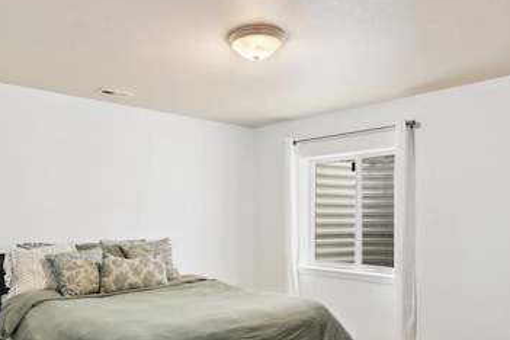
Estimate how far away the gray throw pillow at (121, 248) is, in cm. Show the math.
Opposite edges: (99, 241), (144, 241)
Real span ≈ 37.5 cm
Span in pixels = 144 - 99 = 45 px
Focal length ≈ 470 px
Depth = focal length * real span / span in pixels = 470 * 37.5 / 45 = 391.7 cm
